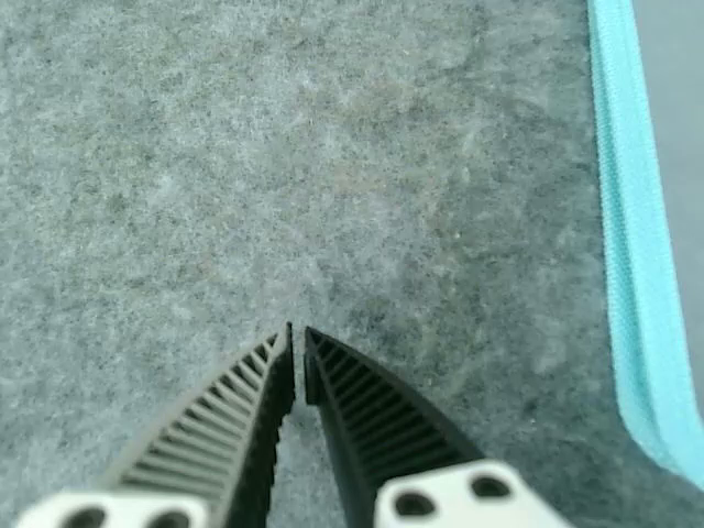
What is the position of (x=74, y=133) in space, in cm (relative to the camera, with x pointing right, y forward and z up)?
(-9.8, 17.6, 4.7)

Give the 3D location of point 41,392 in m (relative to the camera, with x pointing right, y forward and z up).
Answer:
(-0.096, 0.155, -0.039)

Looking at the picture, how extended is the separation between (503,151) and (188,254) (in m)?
0.107

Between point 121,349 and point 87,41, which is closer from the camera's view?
point 121,349

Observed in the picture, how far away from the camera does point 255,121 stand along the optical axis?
171mm

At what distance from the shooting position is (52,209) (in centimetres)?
17.0

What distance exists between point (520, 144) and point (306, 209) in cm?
7.2

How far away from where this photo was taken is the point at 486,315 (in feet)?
0.482

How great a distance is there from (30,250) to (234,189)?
2.83 inches

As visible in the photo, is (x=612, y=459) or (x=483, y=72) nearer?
(x=612, y=459)

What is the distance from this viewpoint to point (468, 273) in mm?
151

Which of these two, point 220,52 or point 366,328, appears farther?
point 220,52

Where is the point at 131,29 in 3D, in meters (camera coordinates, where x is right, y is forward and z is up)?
(-0.082, 0.187, 0.089)

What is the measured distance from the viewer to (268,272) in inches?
6.19

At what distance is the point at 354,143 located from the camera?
6.51 inches

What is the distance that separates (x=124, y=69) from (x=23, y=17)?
55 mm

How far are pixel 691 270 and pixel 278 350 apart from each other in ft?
0.395

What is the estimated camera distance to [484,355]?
144 millimetres

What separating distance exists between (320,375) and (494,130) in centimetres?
10.0

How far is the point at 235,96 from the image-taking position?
0.572 feet

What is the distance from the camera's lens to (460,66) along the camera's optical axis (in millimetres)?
169
